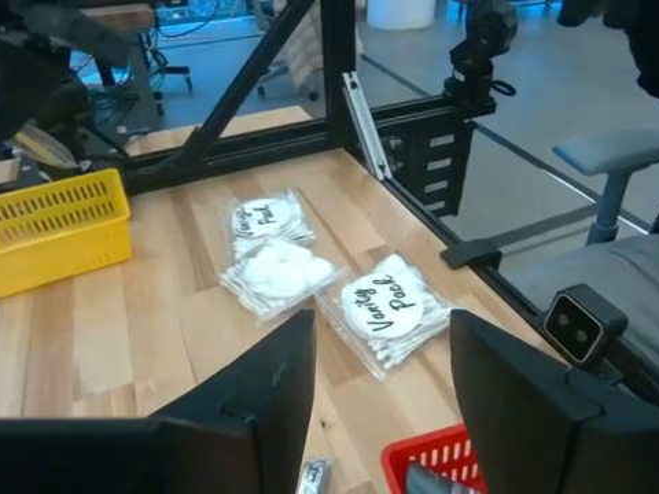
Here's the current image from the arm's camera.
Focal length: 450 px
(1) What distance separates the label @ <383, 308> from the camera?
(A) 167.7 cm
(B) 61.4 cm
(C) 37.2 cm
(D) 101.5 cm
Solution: C
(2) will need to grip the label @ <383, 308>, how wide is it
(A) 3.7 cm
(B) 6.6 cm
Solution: B
